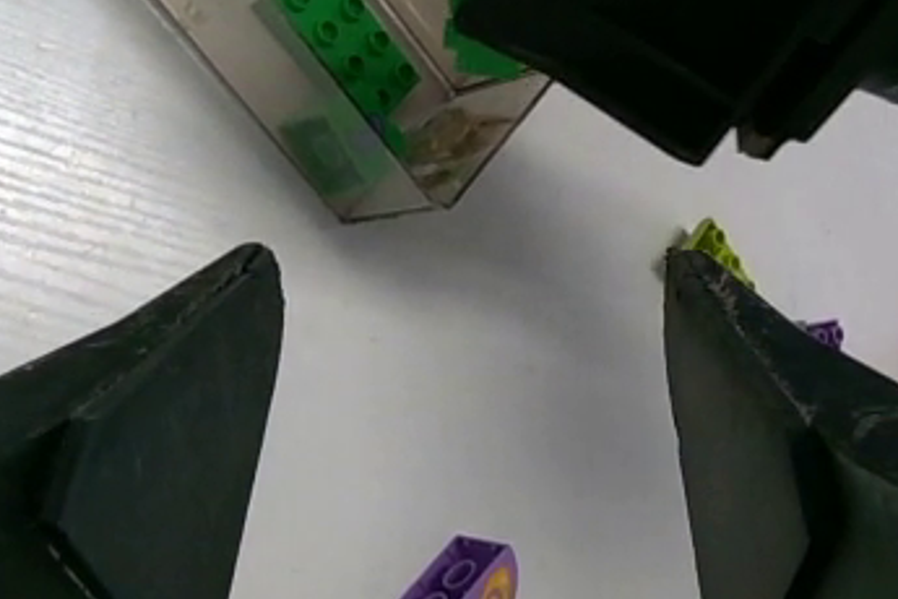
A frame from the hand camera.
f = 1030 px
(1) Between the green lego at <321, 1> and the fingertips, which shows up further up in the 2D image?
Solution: In the 2D image, the green lego at <321, 1> appears further up.
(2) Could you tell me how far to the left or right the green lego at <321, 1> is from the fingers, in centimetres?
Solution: Approximately 6.4 centimetres left.
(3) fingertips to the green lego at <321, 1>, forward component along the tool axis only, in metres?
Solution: 0.200 metres forward.
